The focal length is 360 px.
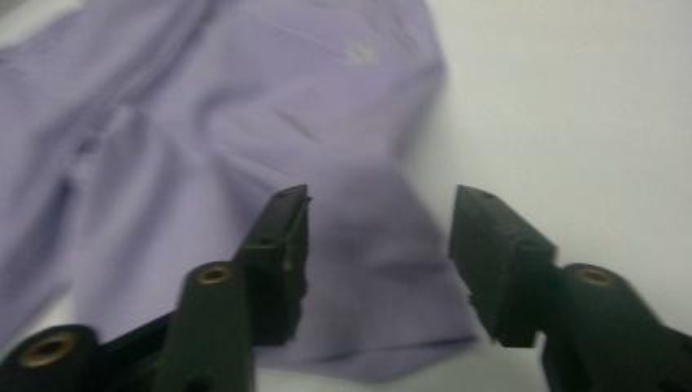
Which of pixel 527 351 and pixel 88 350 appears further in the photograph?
pixel 527 351

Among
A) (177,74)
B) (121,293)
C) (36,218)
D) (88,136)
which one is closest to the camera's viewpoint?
(121,293)

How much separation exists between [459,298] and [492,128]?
0.100m

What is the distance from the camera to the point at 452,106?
8.20 inches

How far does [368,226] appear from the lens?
17.2 cm

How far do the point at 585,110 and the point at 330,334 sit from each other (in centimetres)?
17.7

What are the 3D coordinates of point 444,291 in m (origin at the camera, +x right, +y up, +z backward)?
(0.041, -0.040, -0.148)

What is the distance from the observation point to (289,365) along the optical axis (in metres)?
0.147

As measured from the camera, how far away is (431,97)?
214mm

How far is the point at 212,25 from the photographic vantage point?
28.9 centimetres

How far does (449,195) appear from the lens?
177 mm

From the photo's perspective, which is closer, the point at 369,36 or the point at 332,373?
the point at 332,373

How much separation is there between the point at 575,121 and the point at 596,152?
0.022m

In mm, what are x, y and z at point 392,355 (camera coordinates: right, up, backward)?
(19, -64, -142)

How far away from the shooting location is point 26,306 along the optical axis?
17.8 cm

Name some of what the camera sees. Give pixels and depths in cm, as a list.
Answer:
- shorts (245, 123): 22.2 cm

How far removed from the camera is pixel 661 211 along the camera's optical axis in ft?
0.509

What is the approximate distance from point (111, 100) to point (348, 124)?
0.586ft
